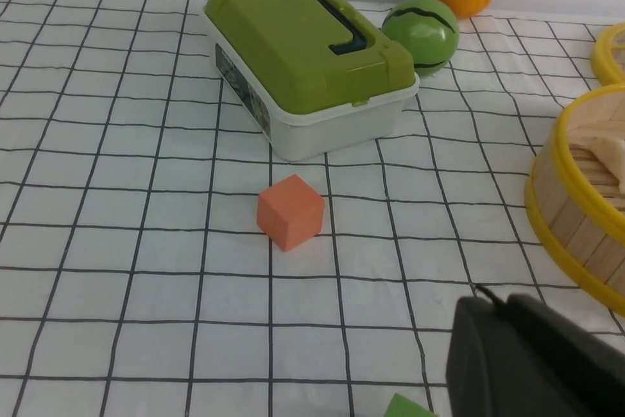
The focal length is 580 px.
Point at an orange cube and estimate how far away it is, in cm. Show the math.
Pixel: (291, 211)
Opposite edges: (262, 230), (319, 194)
Size in pixels = √((319 − 262)² + (230 − 194)²) = 67 px
Real size ≈ 5.0 cm
Depth = focal length × real size ÷ size in pixels = 580 × 5.0 ÷ 67 = 43.3 cm
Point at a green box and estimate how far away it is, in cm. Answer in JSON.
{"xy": [307, 57], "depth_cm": 44.7}
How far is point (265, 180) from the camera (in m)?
0.482
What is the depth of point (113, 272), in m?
0.404
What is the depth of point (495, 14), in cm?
72.9
